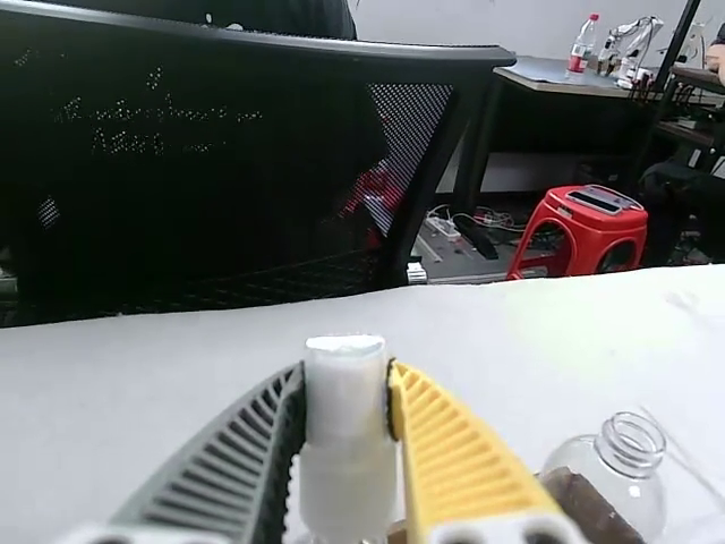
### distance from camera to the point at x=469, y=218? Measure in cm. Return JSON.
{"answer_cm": 195.7}

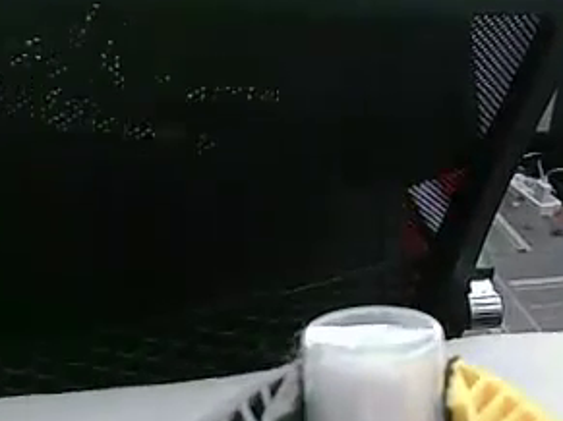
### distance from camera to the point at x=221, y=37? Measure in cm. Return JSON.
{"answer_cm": 43.0}

